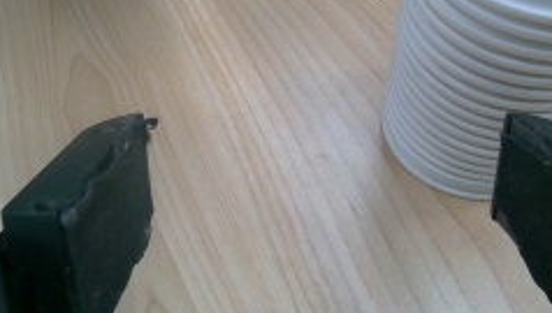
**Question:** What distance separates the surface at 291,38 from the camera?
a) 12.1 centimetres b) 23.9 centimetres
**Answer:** b) 23.9 centimetres

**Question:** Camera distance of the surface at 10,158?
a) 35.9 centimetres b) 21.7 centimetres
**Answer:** b) 21.7 centimetres

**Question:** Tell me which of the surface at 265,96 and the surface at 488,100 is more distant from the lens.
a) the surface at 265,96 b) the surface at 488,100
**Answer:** a) the surface at 265,96

